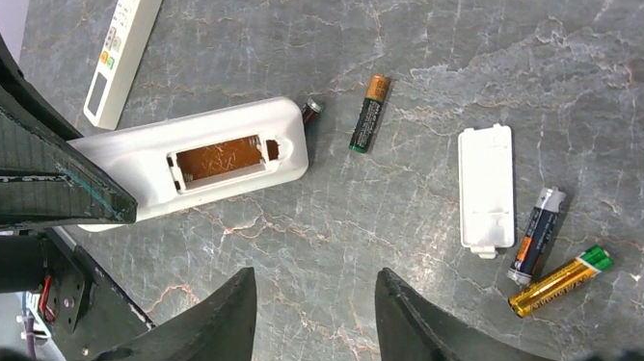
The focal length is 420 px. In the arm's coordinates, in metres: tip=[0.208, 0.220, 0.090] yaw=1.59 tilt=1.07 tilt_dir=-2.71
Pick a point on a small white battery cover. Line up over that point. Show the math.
Small white battery cover: pixel (485, 144)
Where the gripper would land: (411, 267)
Gap right in the image ≈ 0.038 m
Gap up in the image ≈ 0.058 m
Image right, in the arm's axes = (cos(yaw), sin(yaw)) = (cos(1.59), sin(1.59)) = (-0.019, 1.000)
Image up, in the arm's axes = (-sin(yaw), cos(yaw)) = (-1.000, -0.019)
Move = gap right * image right + gap up * image up = 0.038 * (-0.019, 1.000) + 0.058 * (-1.000, -0.019) = (-0.059, 0.037) m
Goal = tip + move = (0.208, 0.220) + (-0.059, 0.037) = (0.149, 0.257) m
Distance to move = sqrt((-0.059)^2 + 0.037^2) = 0.070 m
Already lined up (within 0.02 m)? 0.070 >= 0.02, so no
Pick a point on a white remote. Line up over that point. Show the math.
White remote: pixel (110, 101)
Where the gripper would land: (411, 267)
Gap right in the image ≈ -0.285 m
Gap up in the image ≈ 0.144 m
Image right, in the arm's axes = (cos(yaw), sin(yaw)) = (cos(1.59), sin(1.59)) = (-0.019, 1.000)
Image up, in the arm's axes = (-sin(yaw), cos(yaw)) = (-1.000, -0.019)
Move = gap right * image right + gap up * image up = -0.285 * (-0.019, 1.000) + 0.144 * (-1.000, -0.019) = (-0.139, -0.288) m
Goal = tip + move = (0.208, 0.220) + (-0.139, -0.288) = (0.069, -0.068) m
Distance to move = sqrt((-0.139)^2 + (-0.288)^2) = 0.320 m
Already lined up (within 0.02 m)? 0.320 >= 0.02, so no
